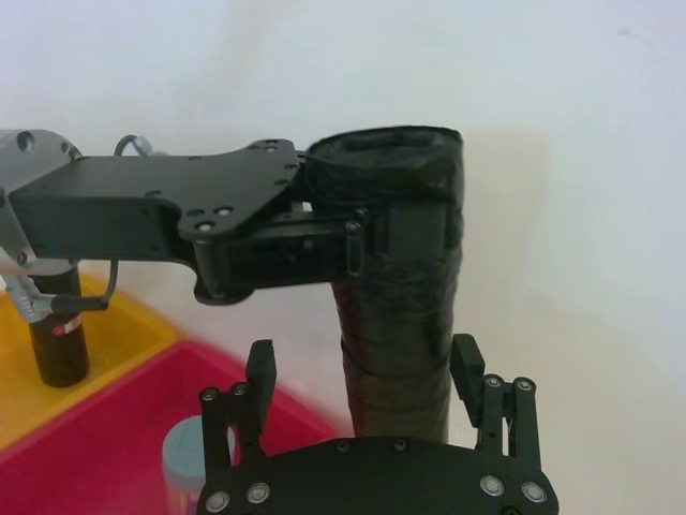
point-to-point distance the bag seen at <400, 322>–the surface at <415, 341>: 1 centimetre
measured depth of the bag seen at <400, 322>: 14 centimetres
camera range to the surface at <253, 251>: 12 centimetres
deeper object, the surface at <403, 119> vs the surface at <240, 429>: the surface at <403, 119>
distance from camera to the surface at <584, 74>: 19 centimetres
